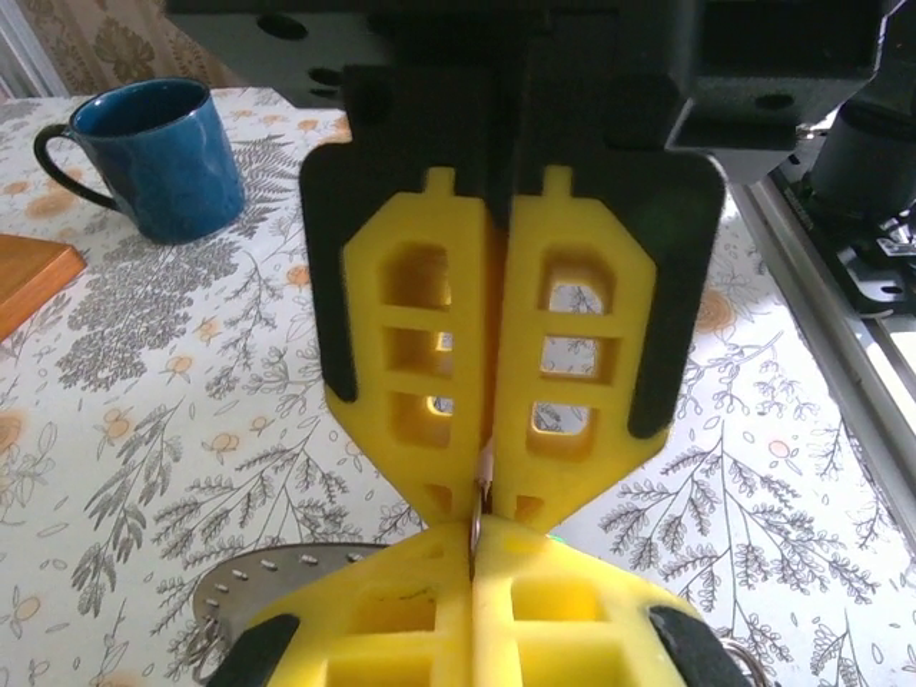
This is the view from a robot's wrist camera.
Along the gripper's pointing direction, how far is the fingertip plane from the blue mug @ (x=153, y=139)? 29.0 centimeters.
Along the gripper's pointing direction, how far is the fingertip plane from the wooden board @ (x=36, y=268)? 27.7 centimeters.
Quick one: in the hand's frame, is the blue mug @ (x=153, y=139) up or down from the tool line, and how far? 3.7 centimeters up.
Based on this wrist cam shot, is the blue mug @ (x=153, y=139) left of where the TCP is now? Yes
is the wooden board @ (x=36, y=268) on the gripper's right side No
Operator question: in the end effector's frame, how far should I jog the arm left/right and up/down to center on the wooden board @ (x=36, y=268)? 28.3 centimeters left, 4.1 centimeters down.
